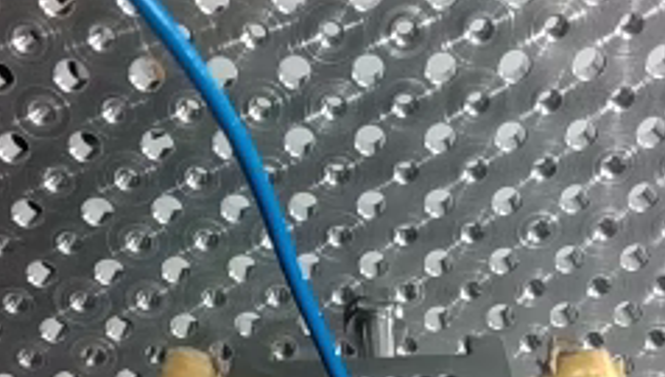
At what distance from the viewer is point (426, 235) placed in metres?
0.250

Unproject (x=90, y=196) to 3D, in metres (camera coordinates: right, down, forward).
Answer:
(-0.070, 0.003, 0.248)

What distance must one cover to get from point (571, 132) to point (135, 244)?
13.1cm

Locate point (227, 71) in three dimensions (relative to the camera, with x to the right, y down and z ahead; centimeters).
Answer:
(-2.8, -3.1, 23.3)

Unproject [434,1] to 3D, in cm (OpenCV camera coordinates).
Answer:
(2.7, -4.9, 22.4)

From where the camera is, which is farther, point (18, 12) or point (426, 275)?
point (426, 275)

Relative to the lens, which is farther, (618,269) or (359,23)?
(618,269)

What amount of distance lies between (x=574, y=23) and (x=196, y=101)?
10.4 centimetres

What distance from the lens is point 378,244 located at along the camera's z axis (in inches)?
9.90

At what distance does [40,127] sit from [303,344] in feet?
0.331

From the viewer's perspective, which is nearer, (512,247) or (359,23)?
(359,23)

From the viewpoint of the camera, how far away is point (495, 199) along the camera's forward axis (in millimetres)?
245

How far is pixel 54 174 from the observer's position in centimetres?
24.6

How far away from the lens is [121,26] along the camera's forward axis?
22.9 centimetres

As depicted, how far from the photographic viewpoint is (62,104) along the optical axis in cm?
23.8

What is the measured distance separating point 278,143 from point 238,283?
0.047 meters

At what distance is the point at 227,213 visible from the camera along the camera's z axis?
24.9cm

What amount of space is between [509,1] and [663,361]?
0.128 metres

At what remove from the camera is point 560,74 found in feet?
0.757

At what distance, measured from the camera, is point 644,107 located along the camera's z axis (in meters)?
0.234

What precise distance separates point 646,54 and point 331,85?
86 millimetres
